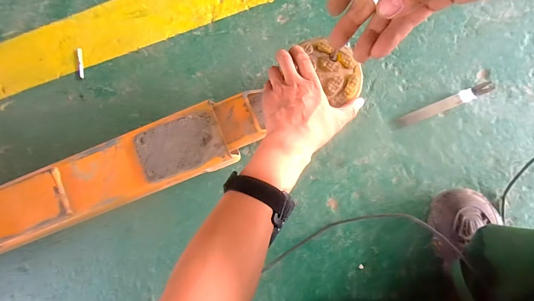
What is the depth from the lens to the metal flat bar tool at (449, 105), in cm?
50.0
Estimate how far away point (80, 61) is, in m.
0.574
